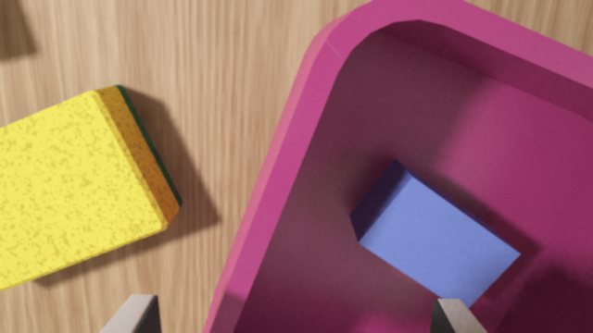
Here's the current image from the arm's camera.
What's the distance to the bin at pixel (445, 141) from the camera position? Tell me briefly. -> Roughly 7.9 in.
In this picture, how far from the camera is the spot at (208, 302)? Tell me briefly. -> Roughly 9.0 in from the viewpoint.
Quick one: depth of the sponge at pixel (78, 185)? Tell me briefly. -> Estimated at 7.0 in.
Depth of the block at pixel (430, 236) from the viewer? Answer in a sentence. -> It's 7.2 in away.
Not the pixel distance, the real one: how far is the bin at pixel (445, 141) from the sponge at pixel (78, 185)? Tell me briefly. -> approx 6.8 in
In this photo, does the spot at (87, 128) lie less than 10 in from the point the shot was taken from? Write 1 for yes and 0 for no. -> 1
